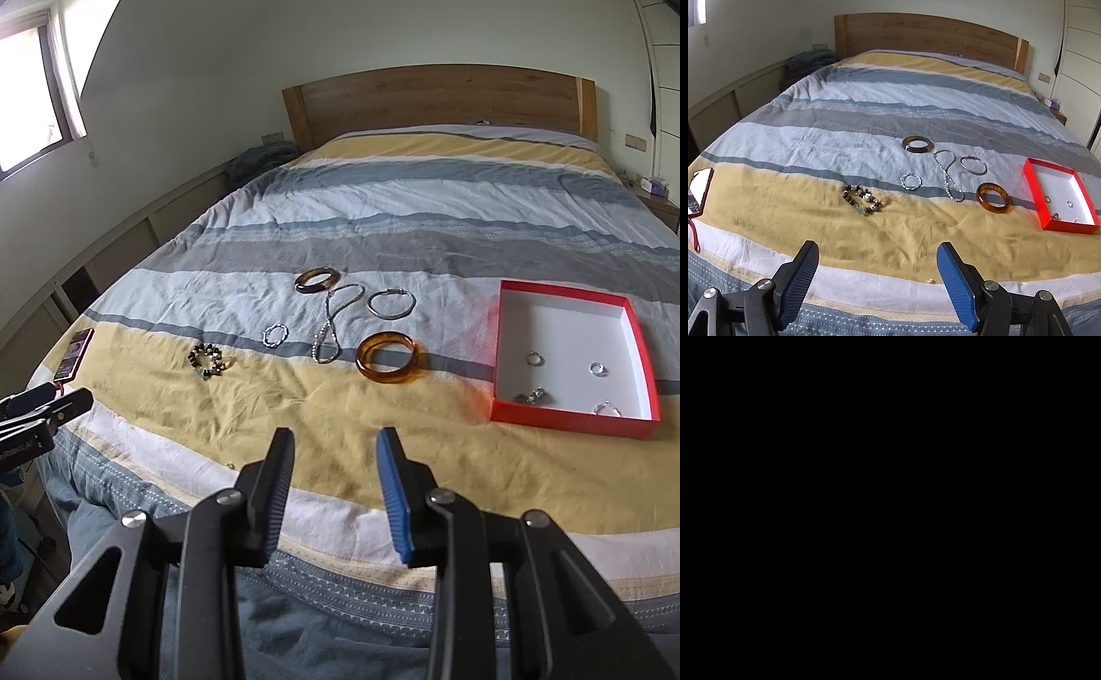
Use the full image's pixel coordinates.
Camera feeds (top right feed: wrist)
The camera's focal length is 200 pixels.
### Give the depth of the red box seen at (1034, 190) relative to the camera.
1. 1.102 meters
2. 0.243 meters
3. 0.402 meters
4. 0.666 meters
3

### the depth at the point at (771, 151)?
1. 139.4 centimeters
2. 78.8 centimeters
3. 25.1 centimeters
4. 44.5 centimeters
4

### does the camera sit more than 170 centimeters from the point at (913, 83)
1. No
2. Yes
1

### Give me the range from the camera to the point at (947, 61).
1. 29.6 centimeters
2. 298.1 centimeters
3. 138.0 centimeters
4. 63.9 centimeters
3

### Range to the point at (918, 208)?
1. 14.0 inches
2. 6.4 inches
1

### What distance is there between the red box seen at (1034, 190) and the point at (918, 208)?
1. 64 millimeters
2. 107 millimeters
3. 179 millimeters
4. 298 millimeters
4

